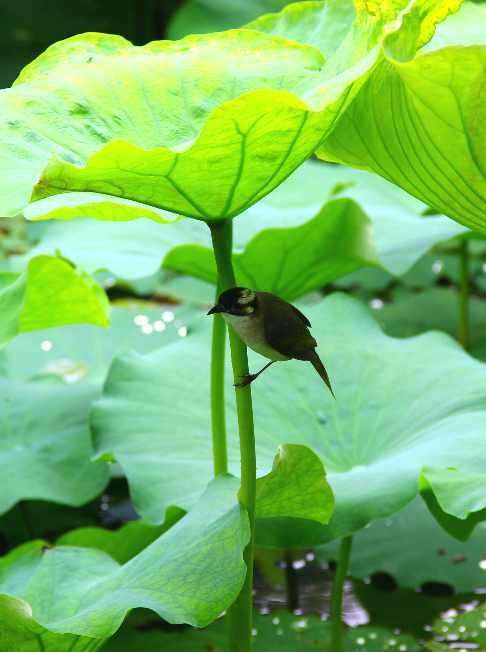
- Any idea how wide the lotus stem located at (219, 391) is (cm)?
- 1.4 cm
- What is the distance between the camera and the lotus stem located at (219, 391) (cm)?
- Maybe 107.9 cm.
